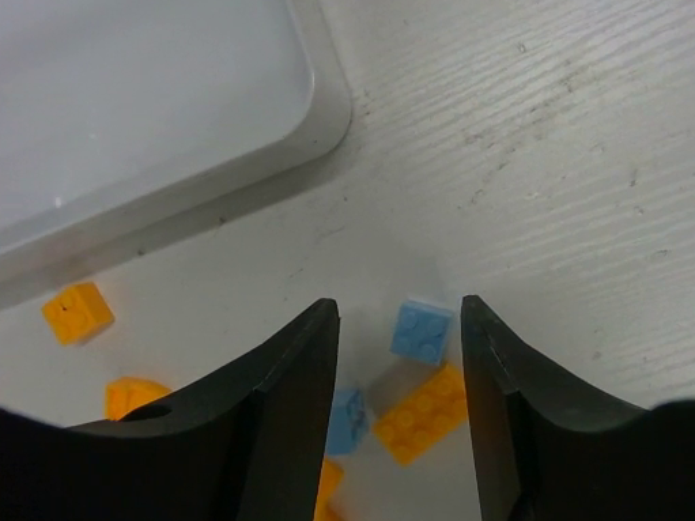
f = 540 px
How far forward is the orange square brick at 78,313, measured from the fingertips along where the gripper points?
0.016 metres
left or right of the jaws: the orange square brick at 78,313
left
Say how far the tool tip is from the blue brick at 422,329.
0.020 metres
